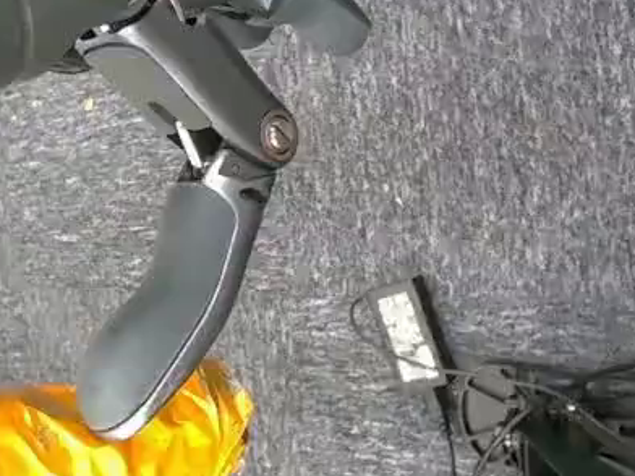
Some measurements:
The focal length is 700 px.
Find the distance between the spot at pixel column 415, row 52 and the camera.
26.9in
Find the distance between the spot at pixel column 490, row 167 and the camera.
26.2in
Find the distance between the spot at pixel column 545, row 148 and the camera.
25.2in
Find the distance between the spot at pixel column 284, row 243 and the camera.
30.9in
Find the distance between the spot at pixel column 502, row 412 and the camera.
26.5in
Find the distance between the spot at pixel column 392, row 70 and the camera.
27.4in
